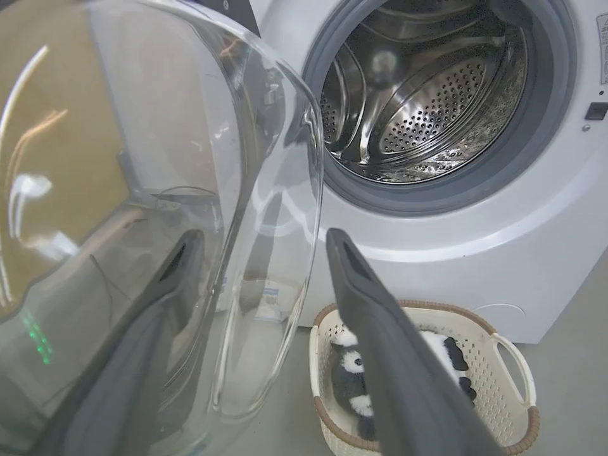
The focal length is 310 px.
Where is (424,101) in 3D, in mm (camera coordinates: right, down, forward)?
(281, -301, 752)

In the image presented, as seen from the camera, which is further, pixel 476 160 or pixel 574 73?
pixel 476 160

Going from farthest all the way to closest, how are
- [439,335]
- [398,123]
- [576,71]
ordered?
[398,123] > [439,335] > [576,71]

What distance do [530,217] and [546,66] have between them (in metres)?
0.216

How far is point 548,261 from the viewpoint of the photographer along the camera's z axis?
1.735ft

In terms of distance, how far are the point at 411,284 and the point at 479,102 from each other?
1.407 ft

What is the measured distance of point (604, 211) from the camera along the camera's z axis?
467 mm

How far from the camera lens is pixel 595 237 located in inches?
19.48

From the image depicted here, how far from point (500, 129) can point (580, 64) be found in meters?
0.119

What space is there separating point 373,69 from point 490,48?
0.232m

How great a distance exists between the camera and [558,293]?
569 millimetres

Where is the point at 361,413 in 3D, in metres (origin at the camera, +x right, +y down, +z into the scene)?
(0.092, 0.301, 0.519)

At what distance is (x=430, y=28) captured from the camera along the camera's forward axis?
0.660 metres

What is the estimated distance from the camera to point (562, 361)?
659 mm

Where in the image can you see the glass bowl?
(90, 209)

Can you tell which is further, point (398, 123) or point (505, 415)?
point (398, 123)

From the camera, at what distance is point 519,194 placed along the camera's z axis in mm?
481

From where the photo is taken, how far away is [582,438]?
540mm
